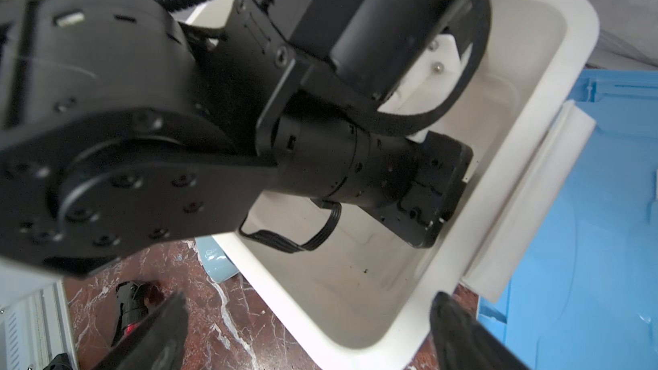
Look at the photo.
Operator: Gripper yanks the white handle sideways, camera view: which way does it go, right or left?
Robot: left
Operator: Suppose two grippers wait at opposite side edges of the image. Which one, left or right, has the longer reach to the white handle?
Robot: left
